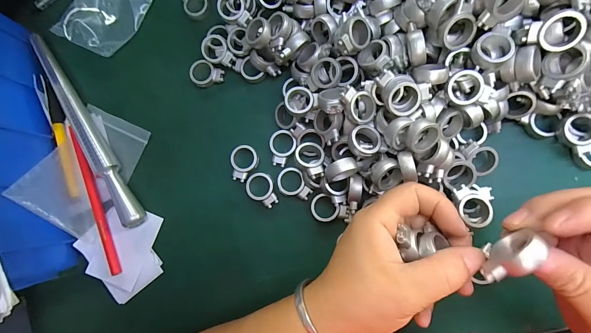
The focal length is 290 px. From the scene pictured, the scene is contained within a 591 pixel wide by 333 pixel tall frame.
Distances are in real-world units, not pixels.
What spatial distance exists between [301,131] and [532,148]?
7.99 inches

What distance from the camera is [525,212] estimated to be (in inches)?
6.43

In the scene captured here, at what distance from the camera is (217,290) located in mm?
279

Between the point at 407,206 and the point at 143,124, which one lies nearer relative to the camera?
the point at 407,206

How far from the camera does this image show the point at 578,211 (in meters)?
0.144

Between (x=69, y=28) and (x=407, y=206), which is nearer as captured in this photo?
(x=407, y=206)

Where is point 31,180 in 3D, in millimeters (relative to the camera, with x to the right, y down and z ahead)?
(-239, 13, 265)

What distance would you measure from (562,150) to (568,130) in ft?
0.057

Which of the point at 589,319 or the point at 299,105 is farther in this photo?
the point at 299,105

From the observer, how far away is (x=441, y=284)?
158 mm

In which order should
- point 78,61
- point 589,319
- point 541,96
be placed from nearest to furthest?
point 589,319 < point 541,96 < point 78,61

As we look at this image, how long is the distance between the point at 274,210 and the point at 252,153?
0.187ft

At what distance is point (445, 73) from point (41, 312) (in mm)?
435

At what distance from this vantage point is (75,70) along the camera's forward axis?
317 mm

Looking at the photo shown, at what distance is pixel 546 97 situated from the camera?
0.786ft

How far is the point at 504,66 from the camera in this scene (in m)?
0.226

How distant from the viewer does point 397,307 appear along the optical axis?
16.2 cm

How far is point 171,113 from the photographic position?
301mm

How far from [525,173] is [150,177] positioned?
35.1 centimetres

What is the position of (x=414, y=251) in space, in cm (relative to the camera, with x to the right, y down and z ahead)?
(7.4, 5.3, 18.2)

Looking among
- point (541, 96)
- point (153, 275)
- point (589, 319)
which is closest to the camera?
point (589, 319)

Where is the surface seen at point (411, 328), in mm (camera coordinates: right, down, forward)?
(100, 140, 254)

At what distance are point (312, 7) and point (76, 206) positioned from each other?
29.9 centimetres
